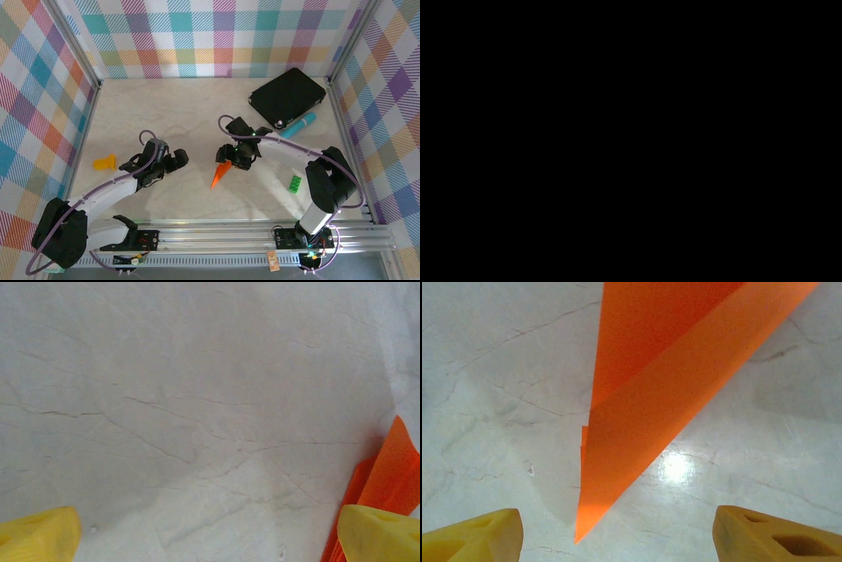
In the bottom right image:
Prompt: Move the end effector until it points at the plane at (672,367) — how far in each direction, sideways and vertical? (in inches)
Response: Right: 1.0 inches; up: 1.5 inches.

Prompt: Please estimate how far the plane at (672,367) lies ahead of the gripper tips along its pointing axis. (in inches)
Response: About 2.0 inches.

